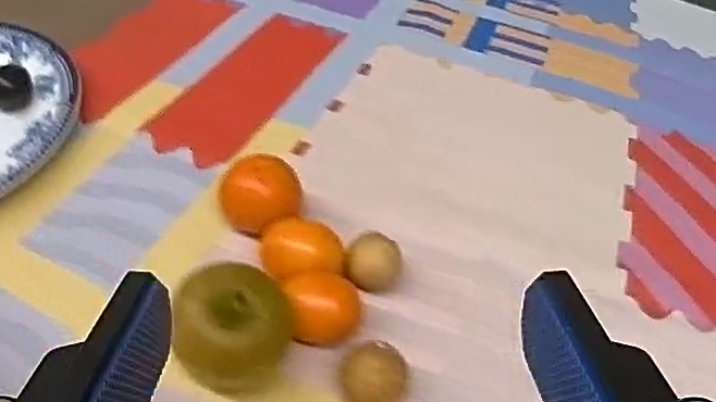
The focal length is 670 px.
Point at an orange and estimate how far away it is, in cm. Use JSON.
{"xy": [260, 189], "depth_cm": 30.8}
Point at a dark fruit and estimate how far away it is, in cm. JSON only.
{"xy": [12, 86], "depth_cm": 36.7}
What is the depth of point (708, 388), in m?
0.260
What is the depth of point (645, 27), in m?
0.572
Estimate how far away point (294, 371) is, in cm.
26.1
